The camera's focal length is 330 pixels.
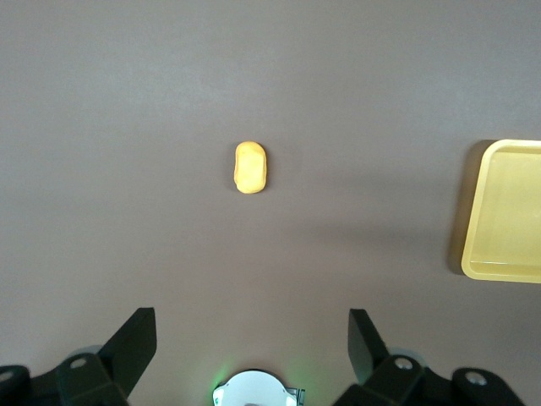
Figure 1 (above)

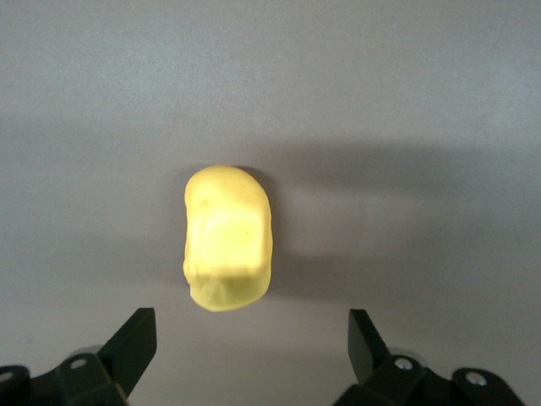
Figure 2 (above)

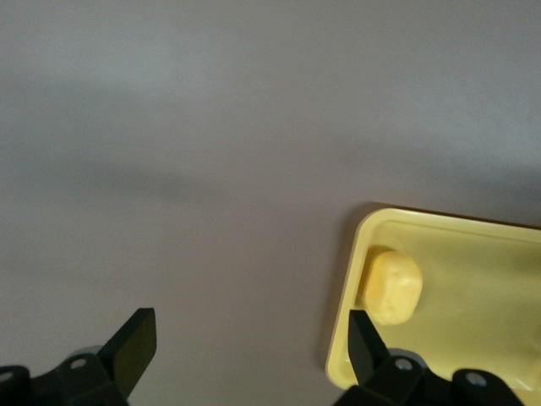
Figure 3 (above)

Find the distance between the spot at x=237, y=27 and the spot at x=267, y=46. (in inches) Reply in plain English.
Estimated: 1.5 inches.
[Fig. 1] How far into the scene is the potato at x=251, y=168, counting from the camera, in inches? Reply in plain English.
Maybe 22.4 inches.
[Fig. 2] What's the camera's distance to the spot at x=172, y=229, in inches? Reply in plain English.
Around 9.0 inches.
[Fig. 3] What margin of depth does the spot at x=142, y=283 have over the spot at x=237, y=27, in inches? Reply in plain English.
Estimated 3.7 inches.
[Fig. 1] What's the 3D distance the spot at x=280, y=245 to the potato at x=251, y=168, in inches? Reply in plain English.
Roughly 6.6 inches.
